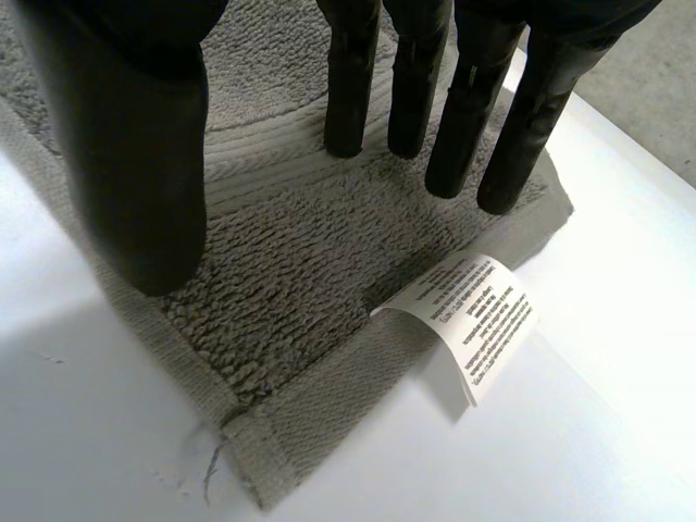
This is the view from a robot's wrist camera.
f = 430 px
Depth of the spot at pixel x=446, y=362 minus depth of the spot at pixel x=110, y=298? Use m.
Answer: 0.030 metres
How much further from the camera does the spot at pixel x=141, y=356 appear to be than the spot at pixel x=32, y=507?
(a) 0.021 metres (b) 0.063 metres (c) 0.036 metres
Answer: (a) 0.021 metres
How far does the camera sit from the spot at pixel x=250, y=294?
(a) 0.118 metres (b) 0.249 metres
Answer: (a) 0.118 metres
How far is the spot at pixel x=690, y=276 from me, looking through this camera?
(a) 0.185 metres (b) 0.292 metres (c) 0.117 metres
Answer: (b) 0.292 metres
